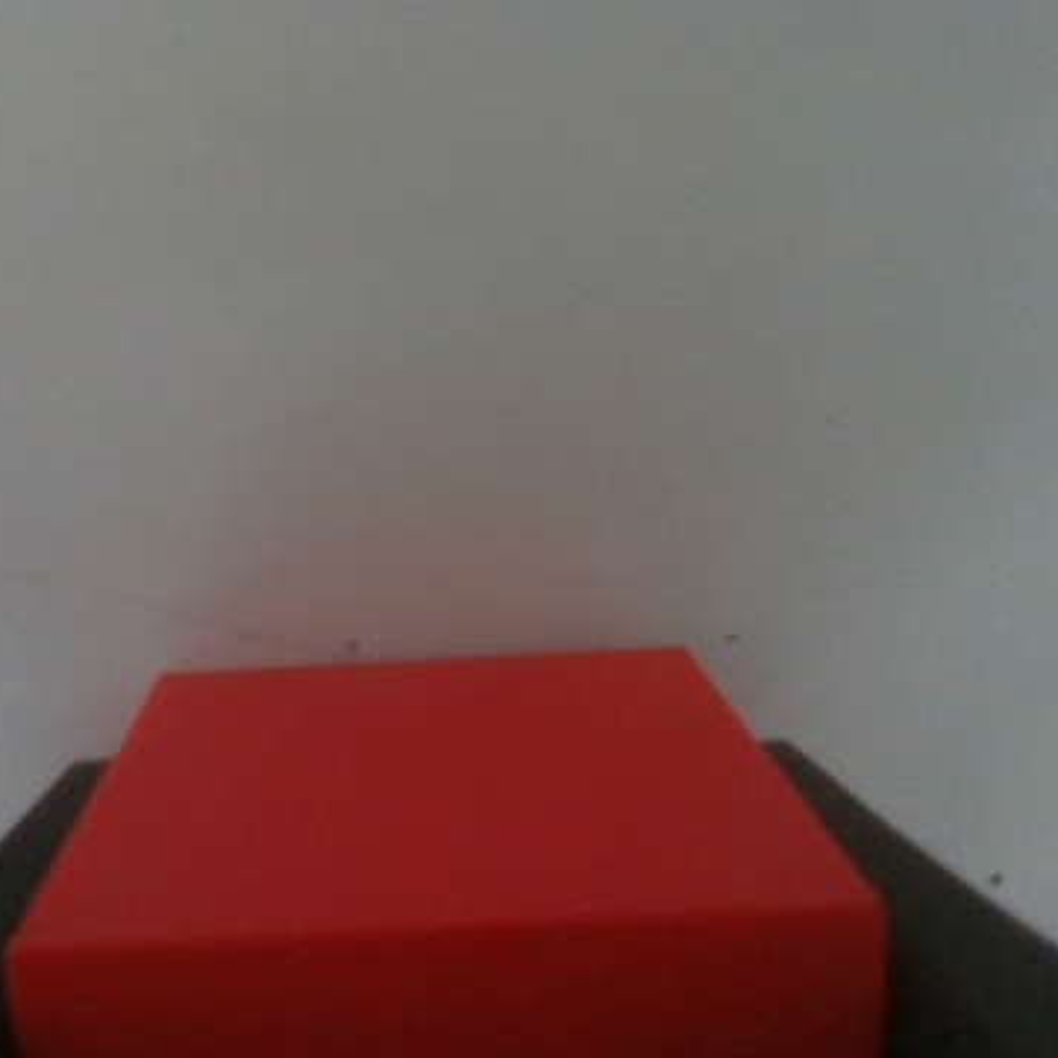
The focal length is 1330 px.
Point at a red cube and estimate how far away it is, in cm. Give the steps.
Position in the image: (424, 856)
Opposite edges: (60, 853), (841, 853)
Size in the image = 841 − 60 = 781 px
Real size ≈ 5.3 cm
Distance from the camera = focal length × real size / size in the image = 1330 × 5.3 / 781 = 9.0 cm
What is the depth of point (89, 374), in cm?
11.3
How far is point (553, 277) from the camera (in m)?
0.119
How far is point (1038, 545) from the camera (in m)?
0.131
